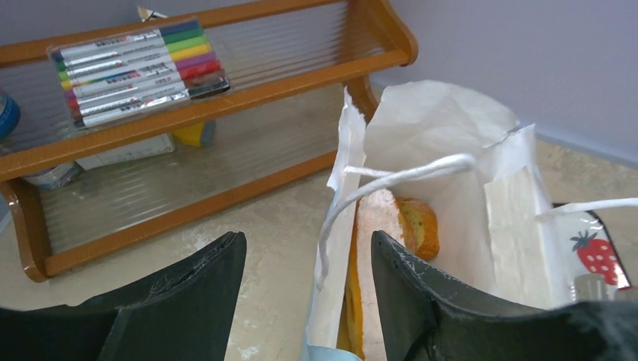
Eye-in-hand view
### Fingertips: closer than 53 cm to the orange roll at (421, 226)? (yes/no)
yes

